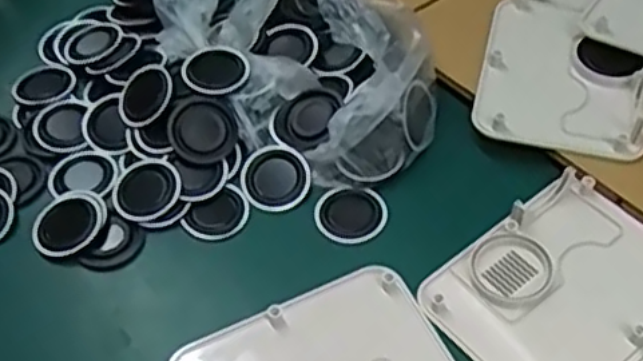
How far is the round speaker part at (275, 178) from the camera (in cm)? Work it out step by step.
Opposite edges: (240, 178), (311, 178)
True size ≈ 4.0 cm
Apparent size = 311 - 240 = 71 px
Focal length ≈ 800 px
Distance = focal length · true size / apparent size = 800 · 4.0 / 71 = 45.1 cm
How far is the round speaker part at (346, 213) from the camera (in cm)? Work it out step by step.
Opposite edges: (313, 216), (388, 216)
True size ≈ 4.1 cm
Apparent size = 388 - 313 = 75 px
Distance = focal length · true size / apparent size = 800 · 4.1 / 75 = 43.7 cm
